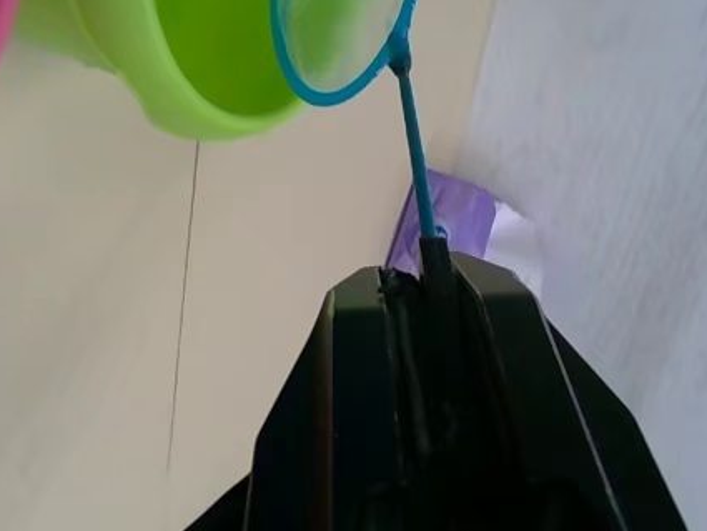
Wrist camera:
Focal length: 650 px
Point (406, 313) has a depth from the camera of 7.8 centimeters.
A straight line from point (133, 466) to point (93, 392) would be 7.6 centimeters long.
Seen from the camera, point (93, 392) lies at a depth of 33.1 centimeters.
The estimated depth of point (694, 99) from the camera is 57.4 centimeters.
